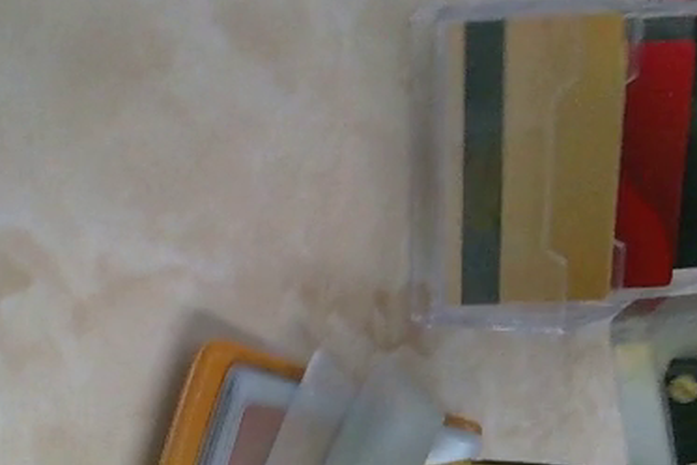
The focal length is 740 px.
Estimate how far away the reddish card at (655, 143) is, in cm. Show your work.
Real span ≈ 8.3 cm
Edge pixels: (644, 286), (664, 42)
Span in pixels = √((664 - 644)² + (286 - 42)²) = 245 px
Depth = focal length × real span / span in pixels = 740 × 8.3 / 245 = 25.1 cm
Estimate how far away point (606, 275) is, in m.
0.244
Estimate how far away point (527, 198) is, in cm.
23.8
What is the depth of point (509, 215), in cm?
24.0
